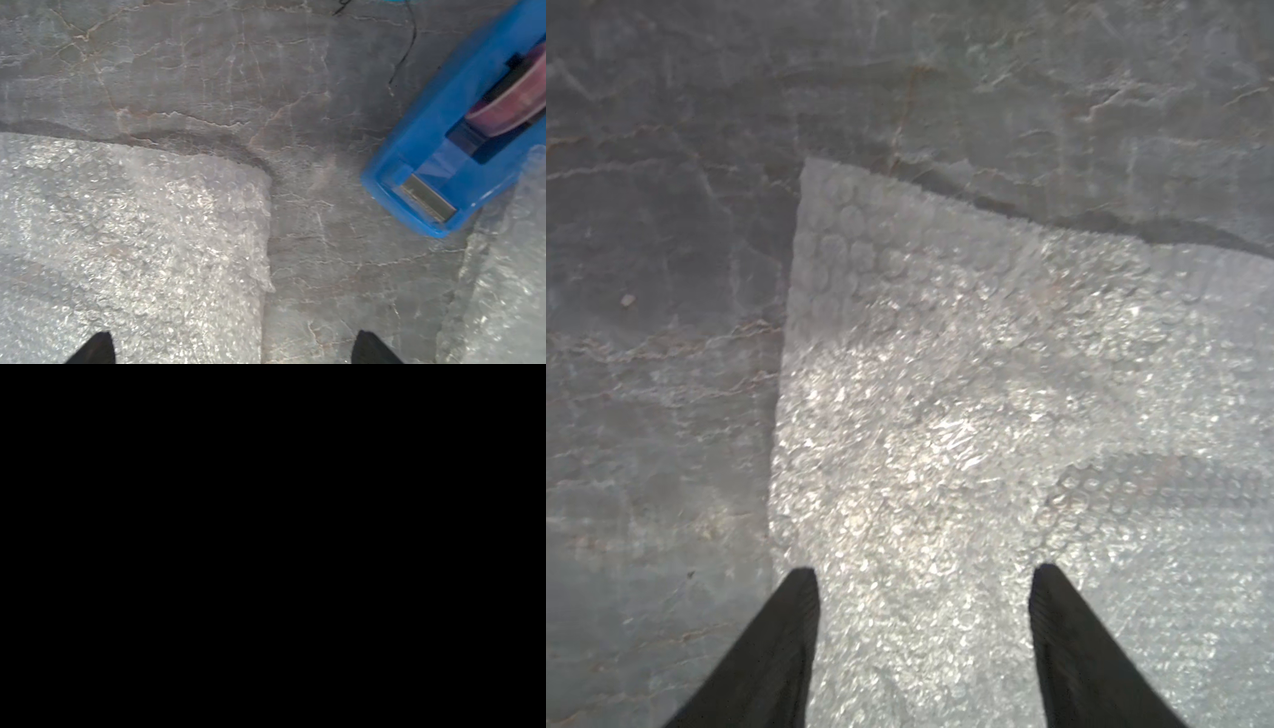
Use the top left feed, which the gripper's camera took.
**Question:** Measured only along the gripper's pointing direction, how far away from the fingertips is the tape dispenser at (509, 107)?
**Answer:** Looking down the gripper's axis, the fingertips are behind the tape dispenser at (509, 107) by 0.07 metres.

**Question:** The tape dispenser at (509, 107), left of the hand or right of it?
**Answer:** To reach the tape dispenser at (509, 107), the hand has to go right.

